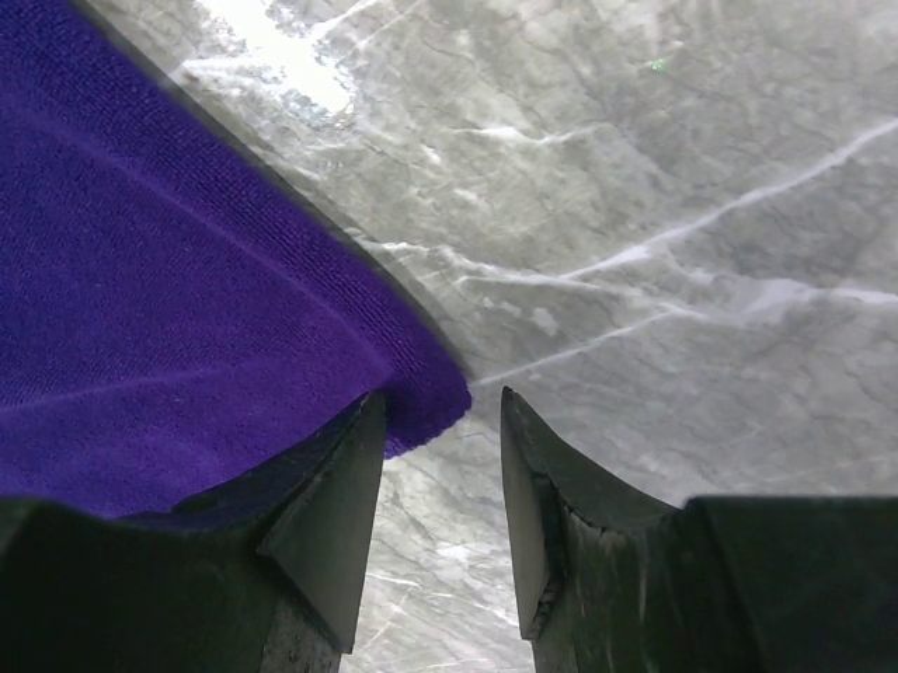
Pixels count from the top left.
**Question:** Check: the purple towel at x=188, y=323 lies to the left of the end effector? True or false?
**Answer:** True.

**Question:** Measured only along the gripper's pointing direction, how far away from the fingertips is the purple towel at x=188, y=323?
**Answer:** Around 0.024m.

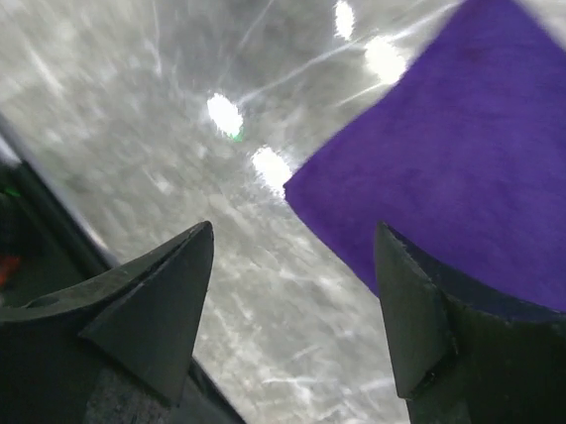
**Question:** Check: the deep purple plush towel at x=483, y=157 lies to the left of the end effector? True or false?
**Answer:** False.

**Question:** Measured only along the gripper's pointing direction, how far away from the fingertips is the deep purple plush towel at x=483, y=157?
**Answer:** Around 0.068m.

